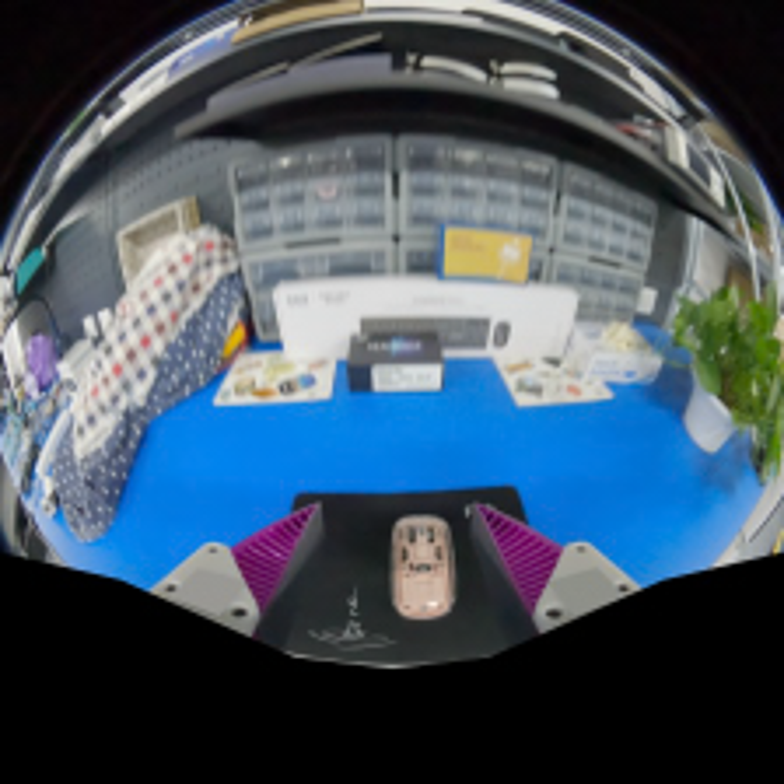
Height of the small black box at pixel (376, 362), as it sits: 0.06 m.
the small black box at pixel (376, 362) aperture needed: 0.09 m.
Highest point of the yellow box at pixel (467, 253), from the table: 0.23 m.
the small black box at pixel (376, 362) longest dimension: 0.14 m.
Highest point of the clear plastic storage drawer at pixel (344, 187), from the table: 0.38 m.
